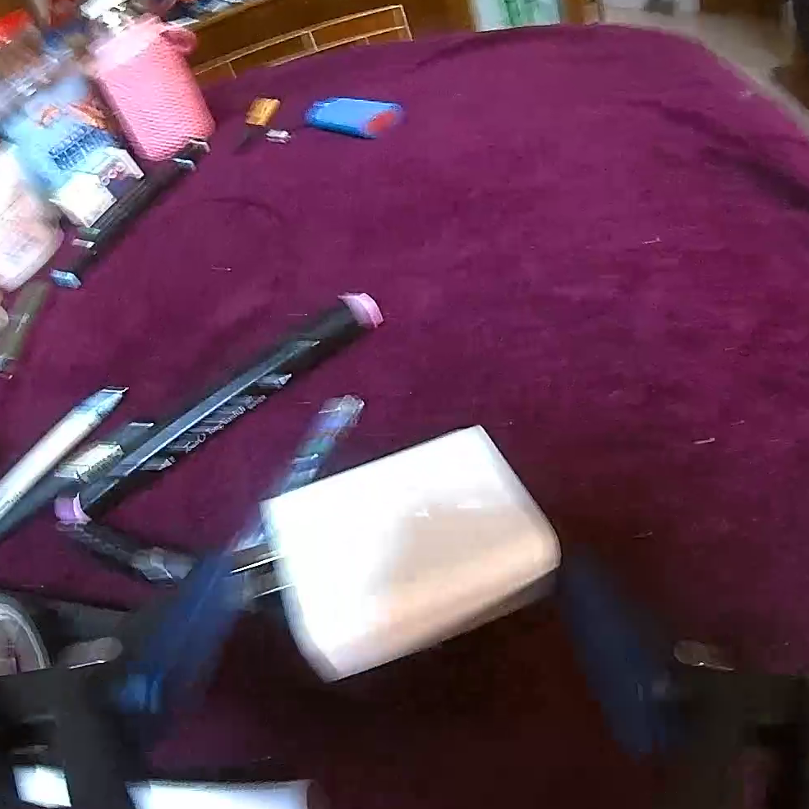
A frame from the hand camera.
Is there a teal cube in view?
Nope
How far is the pale block at column 411, row 545 from me, looking through this camera?
0.112 m
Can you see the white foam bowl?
Nope
